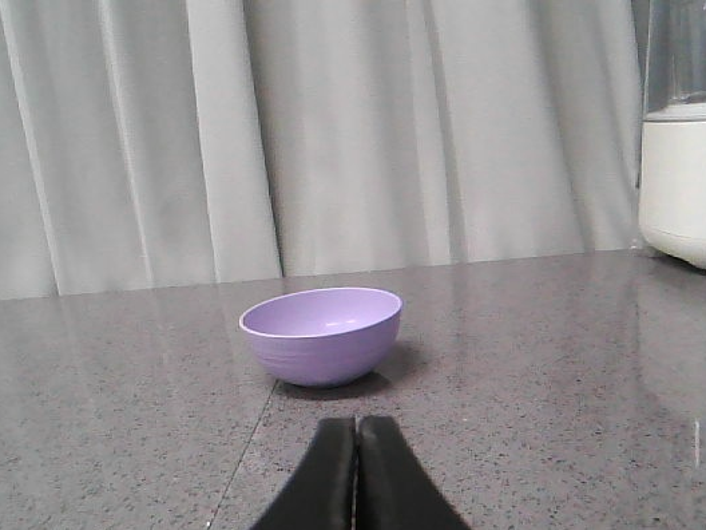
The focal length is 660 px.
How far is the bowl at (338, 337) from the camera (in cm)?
50.7
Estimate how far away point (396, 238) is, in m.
0.913
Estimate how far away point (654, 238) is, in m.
0.786
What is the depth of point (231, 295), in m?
0.862
